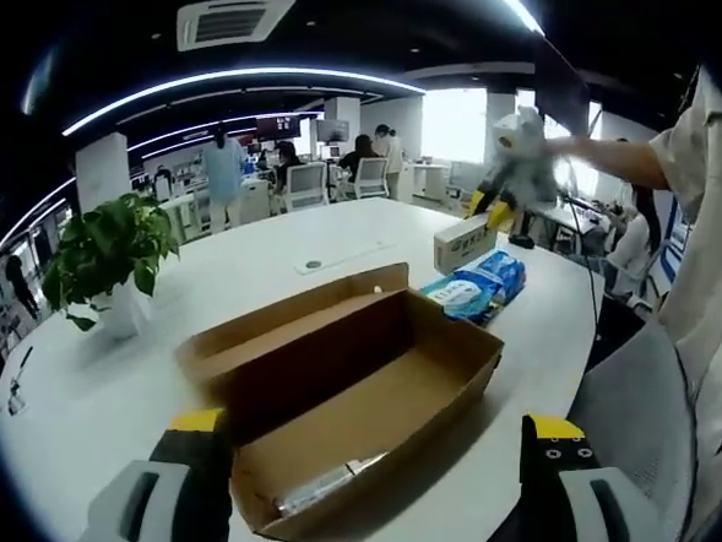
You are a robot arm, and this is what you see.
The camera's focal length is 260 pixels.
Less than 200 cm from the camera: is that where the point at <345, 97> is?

no

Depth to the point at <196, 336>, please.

32.6 cm

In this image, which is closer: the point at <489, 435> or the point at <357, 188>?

the point at <489, 435>

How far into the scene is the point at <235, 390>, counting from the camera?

22.5 cm

